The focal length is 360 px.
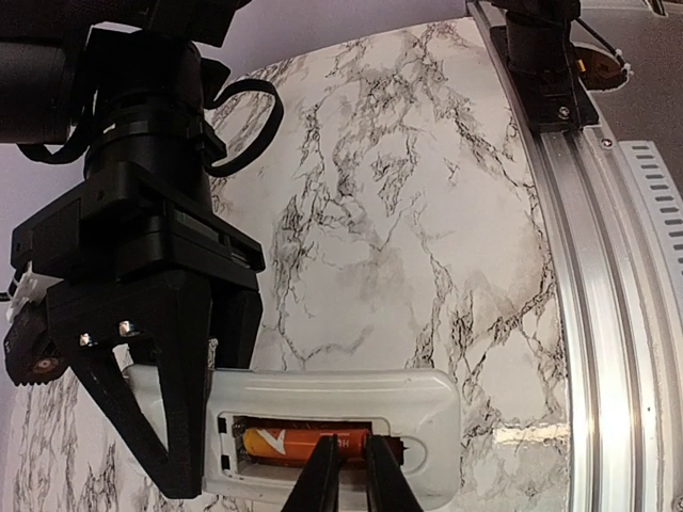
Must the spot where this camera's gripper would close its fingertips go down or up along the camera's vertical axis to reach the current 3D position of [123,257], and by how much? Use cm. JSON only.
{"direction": "up", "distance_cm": 5.5}

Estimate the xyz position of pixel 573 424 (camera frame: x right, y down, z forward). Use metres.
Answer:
(0.133, 0.095, 0.170)

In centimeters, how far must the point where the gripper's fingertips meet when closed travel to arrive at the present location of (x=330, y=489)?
2.4

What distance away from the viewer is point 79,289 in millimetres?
98

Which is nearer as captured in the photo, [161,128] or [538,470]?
[161,128]

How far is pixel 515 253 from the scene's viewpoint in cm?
23.4

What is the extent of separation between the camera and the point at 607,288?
0.648 ft

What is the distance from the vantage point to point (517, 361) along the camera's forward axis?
0.201 m

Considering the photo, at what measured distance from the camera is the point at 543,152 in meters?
0.263

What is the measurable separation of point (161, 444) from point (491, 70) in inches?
16.42

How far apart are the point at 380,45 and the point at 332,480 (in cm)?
49.6

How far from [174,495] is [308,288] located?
19.5 cm

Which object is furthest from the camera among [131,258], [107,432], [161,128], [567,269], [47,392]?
[47,392]

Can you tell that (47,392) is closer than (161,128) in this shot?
No

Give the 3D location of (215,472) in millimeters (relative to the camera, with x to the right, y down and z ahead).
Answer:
(-45, 71, 103)

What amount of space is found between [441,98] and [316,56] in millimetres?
239

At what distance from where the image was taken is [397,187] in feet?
0.976

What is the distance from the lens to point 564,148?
0.844ft

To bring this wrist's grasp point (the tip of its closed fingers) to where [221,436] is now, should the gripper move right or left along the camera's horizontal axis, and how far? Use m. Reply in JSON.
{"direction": "left", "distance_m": 0.043}

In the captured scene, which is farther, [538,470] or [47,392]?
[47,392]

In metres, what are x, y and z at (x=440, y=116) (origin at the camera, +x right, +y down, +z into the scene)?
(0.089, -0.142, 0.321)

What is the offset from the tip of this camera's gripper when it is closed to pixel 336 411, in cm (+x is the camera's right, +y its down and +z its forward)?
(-0.5, -0.9, 0.9)

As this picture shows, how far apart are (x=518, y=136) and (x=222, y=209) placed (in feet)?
0.987

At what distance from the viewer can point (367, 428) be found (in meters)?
0.102

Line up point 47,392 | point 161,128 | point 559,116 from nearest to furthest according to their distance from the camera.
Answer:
point 161,128
point 559,116
point 47,392

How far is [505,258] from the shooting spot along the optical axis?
235 millimetres

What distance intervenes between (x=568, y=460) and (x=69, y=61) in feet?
1.035
